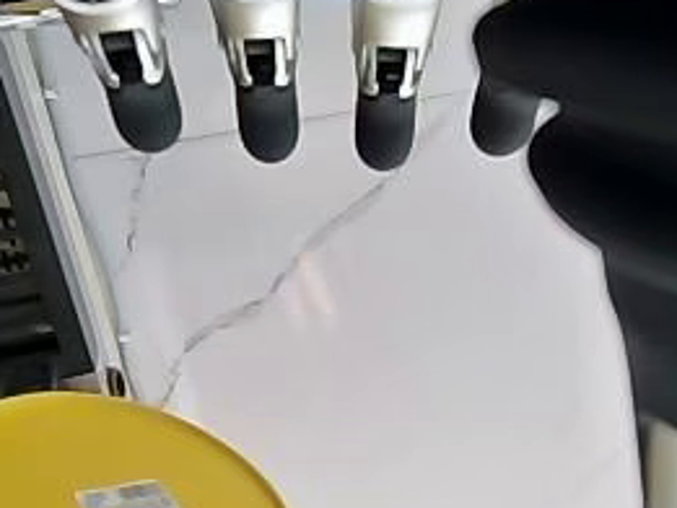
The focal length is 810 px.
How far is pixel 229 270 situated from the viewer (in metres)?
0.691

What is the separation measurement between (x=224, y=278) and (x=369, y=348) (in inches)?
5.94

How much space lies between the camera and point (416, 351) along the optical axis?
2.470ft

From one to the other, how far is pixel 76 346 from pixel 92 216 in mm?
166

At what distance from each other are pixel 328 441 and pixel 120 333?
0.224m

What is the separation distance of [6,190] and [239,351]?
0.296 meters

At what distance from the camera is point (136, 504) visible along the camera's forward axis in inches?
15.20

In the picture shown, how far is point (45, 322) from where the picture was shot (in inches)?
20.26

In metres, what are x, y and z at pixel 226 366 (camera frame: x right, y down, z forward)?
(-0.102, 0.103, 0.724)

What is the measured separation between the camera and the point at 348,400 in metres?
0.759

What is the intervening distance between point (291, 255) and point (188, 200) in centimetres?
9.8

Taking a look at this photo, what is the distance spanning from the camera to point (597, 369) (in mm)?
798

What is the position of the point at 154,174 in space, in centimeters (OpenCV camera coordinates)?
(-14.6, -6.1, 65.0)

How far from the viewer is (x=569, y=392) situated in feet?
2.635

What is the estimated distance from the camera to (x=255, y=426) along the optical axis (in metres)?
0.752

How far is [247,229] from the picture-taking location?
681mm

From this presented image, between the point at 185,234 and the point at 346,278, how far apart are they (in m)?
0.143

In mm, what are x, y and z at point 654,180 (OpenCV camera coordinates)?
(23, -5, 58)
